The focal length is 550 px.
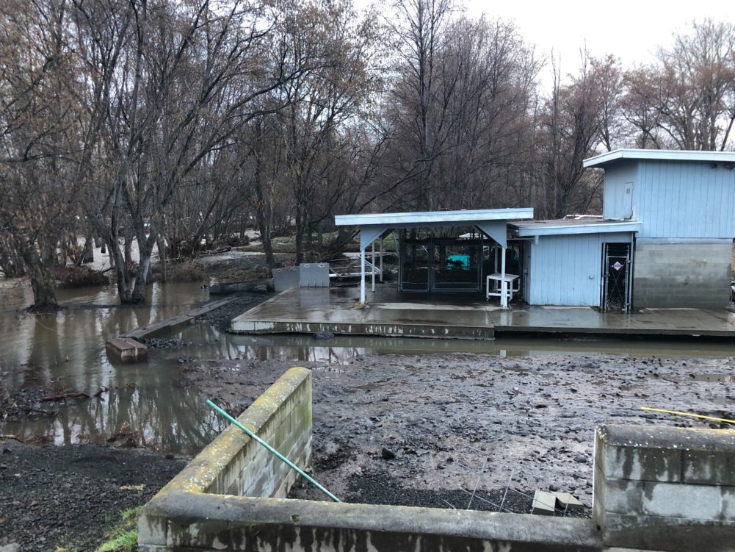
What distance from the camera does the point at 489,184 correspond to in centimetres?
2884

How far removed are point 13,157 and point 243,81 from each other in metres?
11.2

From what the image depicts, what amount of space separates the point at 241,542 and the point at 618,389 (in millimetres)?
7390

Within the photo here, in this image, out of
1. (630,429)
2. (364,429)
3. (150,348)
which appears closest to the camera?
(630,429)

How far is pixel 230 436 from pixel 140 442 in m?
3.76

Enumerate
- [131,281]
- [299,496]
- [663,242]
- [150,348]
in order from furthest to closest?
[131,281]
[663,242]
[150,348]
[299,496]

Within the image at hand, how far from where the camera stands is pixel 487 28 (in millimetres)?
27266

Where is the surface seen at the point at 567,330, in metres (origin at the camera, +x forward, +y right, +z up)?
(12.60, 4.56, -1.24)

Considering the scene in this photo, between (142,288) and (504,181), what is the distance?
2111 cm

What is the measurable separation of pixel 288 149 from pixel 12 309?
11.0 m

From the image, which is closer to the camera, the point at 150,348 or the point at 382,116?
the point at 150,348

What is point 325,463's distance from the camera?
19.5ft

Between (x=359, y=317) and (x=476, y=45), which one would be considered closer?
(x=359, y=317)

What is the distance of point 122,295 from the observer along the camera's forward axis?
1887 centimetres

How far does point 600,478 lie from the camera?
10.1ft

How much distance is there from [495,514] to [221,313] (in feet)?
47.0

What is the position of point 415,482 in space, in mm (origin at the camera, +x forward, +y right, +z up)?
(5454, 471, -2041)

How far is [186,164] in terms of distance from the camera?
2088cm

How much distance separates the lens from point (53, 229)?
13163 millimetres

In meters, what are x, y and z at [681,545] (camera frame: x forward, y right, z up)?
(2.94, 1.67, -1.43)

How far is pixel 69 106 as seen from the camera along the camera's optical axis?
418 inches

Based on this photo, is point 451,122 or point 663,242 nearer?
point 663,242

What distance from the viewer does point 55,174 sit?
505 inches
